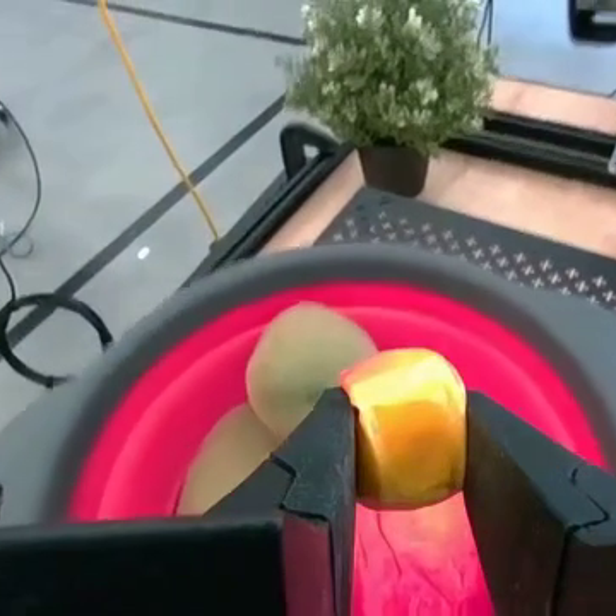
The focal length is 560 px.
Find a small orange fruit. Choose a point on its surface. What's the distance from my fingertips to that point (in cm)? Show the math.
Where the fingertips would meet: pixel (409, 411), depth: about 11.0 cm
Small orange fruit: pixel (406, 428), depth: about 9.2 cm
Ahead = object depth - fingertip depth = 9.2 - 11.0 = -1.8 cm
Right of the fingertips: about -0.2 cm
Down from the fingertips: about 0.0 cm
Distance = sqrt(ahead^2 + right^2 + down^2) = sqrt((-1.8)^2 + (-0.2)^2 + 0.0^2) = 1.8 cm
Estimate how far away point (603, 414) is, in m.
0.186
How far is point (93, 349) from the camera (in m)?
1.675
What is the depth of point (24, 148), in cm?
256.2
